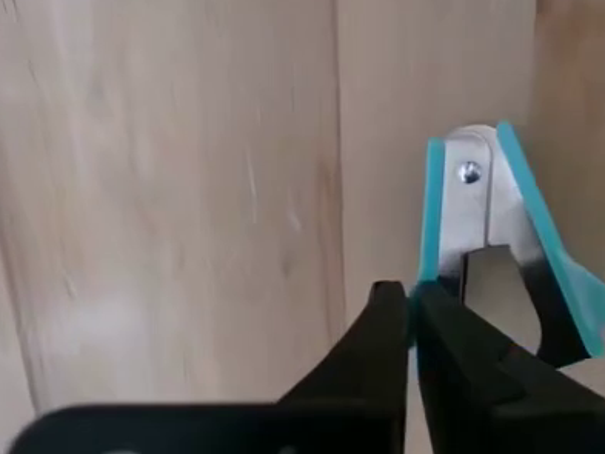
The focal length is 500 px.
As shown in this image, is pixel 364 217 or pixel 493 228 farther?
pixel 364 217

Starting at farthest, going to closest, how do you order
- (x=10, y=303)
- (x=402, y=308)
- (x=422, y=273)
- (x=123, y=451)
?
(x=10, y=303) > (x=422, y=273) > (x=402, y=308) > (x=123, y=451)

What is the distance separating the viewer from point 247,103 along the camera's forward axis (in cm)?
13.4

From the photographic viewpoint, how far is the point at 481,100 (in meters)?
0.11

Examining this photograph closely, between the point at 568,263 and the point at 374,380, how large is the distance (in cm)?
6.3

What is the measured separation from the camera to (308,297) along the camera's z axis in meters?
0.14

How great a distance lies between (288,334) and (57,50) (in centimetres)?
10.8

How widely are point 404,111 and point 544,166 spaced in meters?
0.04

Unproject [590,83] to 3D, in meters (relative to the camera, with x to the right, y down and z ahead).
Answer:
(0.061, -0.030, 0.098)

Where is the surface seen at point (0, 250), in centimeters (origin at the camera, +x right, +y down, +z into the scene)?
(-10.8, 0.8, 19.4)

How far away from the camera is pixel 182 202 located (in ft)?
0.50

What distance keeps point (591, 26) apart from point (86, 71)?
13.5cm

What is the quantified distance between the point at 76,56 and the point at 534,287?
0.14 metres

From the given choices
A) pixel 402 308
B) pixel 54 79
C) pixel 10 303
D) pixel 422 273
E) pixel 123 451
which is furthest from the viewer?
pixel 10 303

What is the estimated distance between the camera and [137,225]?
6.40 inches

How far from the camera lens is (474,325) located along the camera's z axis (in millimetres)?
79

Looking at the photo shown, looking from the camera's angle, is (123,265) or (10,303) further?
(10,303)

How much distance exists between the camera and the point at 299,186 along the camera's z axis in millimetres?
135

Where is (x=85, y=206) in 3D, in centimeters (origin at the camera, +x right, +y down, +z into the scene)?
(-6.9, -0.6, 17.0)

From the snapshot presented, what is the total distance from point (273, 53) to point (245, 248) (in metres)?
0.06

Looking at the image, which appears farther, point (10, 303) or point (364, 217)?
point (10, 303)

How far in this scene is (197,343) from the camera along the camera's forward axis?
0.549 feet

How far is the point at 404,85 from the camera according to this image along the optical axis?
11.5cm
